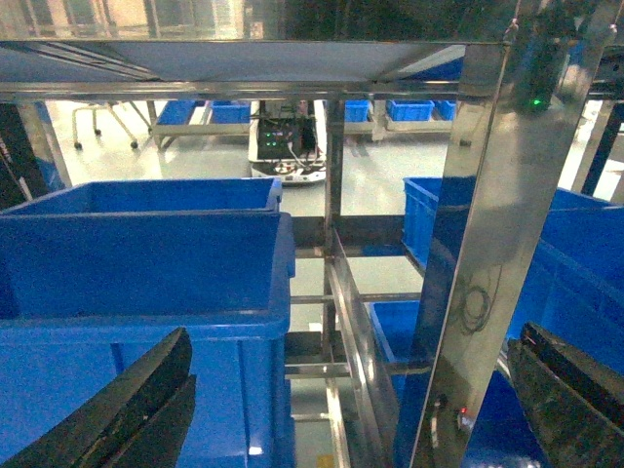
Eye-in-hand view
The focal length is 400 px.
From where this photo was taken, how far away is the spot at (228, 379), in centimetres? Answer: About 33.2 centimetres.
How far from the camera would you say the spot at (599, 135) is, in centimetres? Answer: About 96.7 centimetres.
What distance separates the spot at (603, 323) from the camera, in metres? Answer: About 0.385 metres.
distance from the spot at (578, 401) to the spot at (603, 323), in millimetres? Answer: About 382 millimetres.
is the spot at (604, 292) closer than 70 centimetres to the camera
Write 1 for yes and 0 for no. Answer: 1
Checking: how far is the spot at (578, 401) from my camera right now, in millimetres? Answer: About 80 millimetres.
